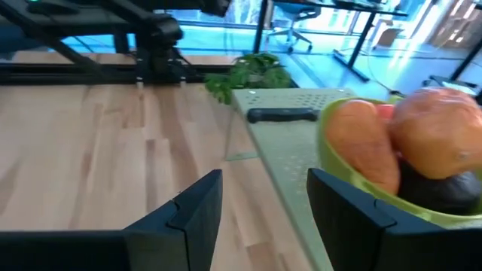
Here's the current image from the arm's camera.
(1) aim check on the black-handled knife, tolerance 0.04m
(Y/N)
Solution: N
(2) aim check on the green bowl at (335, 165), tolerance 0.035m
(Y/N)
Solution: N
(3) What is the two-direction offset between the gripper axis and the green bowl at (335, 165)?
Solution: right 0.059m, down 0.033m
